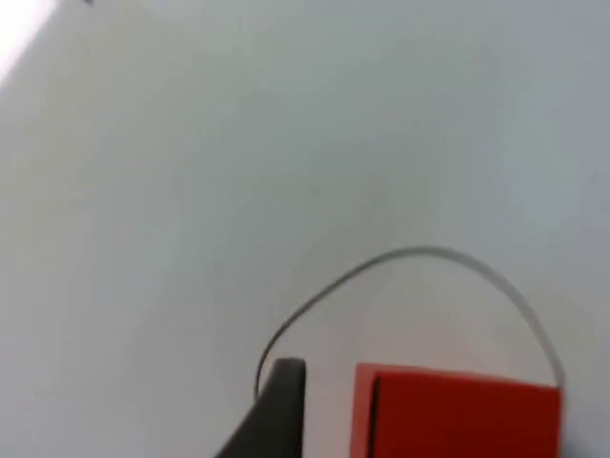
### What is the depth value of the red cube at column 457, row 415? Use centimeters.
The depth is 13.3 centimeters.

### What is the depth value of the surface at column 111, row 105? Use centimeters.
The depth is 20.2 centimeters.

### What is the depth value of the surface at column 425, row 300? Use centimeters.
The depth is 19.6 centimeters.

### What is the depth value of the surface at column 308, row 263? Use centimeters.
The depth is 19.7 centimeters.

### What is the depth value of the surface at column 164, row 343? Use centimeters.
The depth is 19.6 centimeters.

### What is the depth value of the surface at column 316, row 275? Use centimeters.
The depth is 19.7 centimeters.

